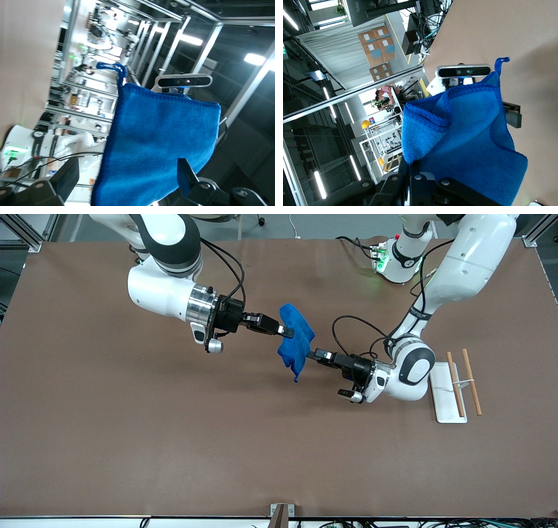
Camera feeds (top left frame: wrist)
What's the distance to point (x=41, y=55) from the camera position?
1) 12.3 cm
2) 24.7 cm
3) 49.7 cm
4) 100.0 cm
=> 4) 100.0 cm
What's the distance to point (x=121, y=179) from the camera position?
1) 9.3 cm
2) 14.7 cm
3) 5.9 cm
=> 2) 14.7 cm
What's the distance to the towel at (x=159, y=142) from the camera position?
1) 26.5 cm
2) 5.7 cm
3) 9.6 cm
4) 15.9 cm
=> 4) 15.9 cm
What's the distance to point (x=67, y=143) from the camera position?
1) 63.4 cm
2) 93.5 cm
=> 2) 93.5 cm
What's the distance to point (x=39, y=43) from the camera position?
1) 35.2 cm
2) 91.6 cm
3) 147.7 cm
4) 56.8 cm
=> 2) 91.6 cm
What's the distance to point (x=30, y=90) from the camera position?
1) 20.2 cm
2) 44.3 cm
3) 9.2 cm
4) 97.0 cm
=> 4) 97.0 cm
